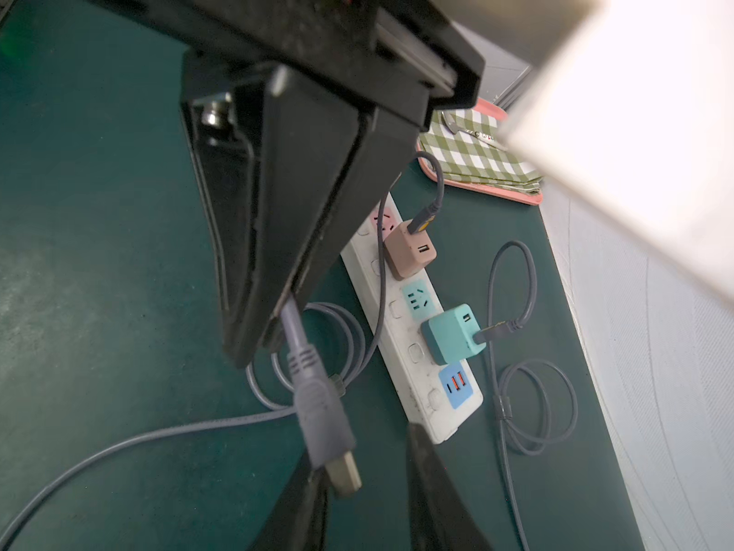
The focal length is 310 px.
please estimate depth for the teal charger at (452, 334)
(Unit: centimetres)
28 centimetres

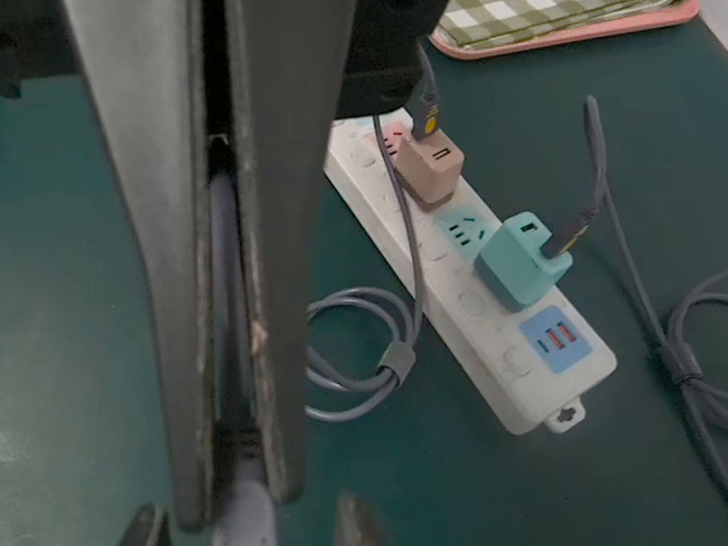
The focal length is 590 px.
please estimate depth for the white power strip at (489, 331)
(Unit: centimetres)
41 centimetres

